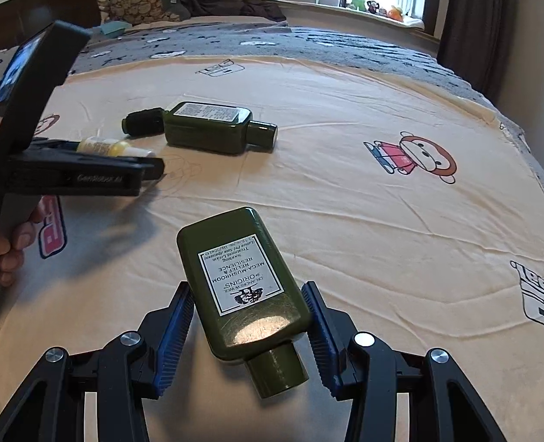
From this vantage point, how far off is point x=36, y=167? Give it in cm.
About 9.1 centimetres

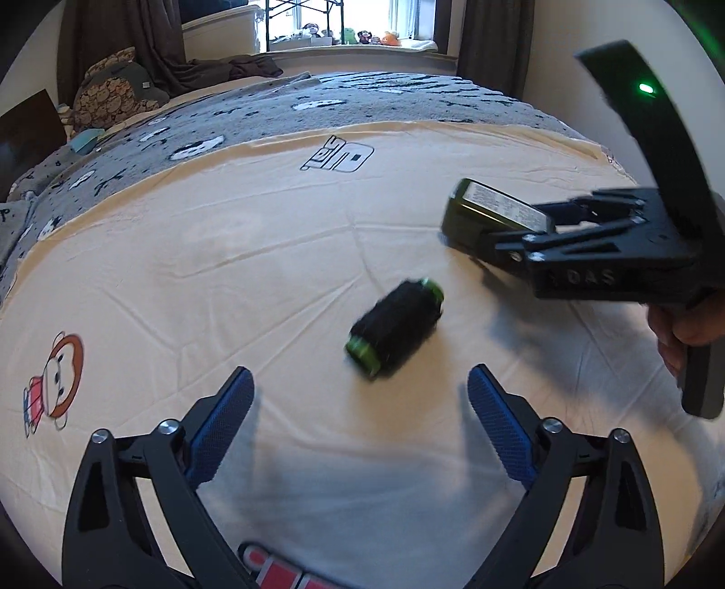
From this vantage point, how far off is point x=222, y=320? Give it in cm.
About 15.0 centimetres

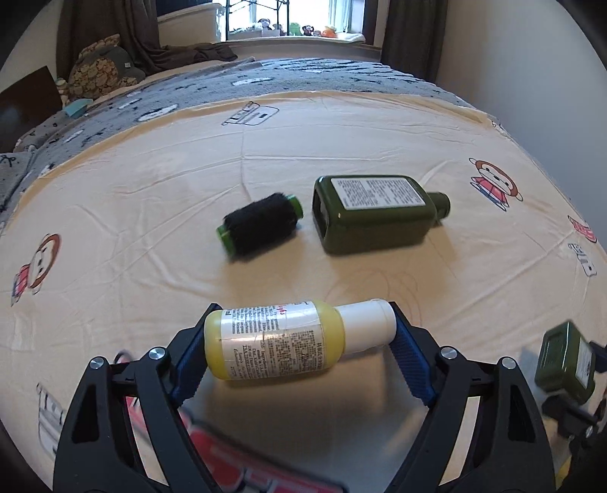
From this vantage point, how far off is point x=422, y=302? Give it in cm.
About 12.7 centimetres

